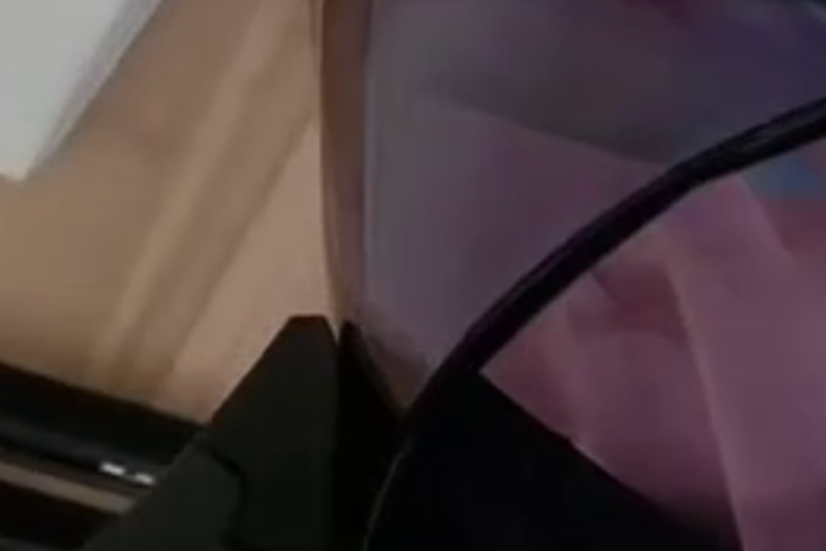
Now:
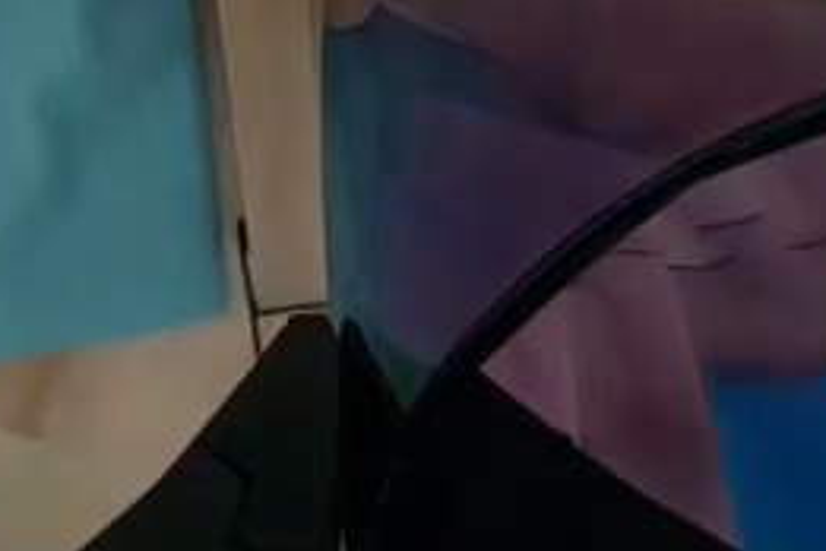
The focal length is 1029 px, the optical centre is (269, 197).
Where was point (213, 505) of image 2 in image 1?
on the gripper
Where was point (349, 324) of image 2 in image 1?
on the gripper
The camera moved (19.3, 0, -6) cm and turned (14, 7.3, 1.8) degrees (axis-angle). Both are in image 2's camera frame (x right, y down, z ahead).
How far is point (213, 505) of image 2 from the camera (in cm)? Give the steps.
Same point in image 1: it moves with the camera, so can't triangulate
Estimated depth ≈ 6.6 cm
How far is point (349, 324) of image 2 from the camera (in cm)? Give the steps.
Same point in image 1: it moves with the camera, so can't triangulate
Estimated depth ≈ 10.2 cm
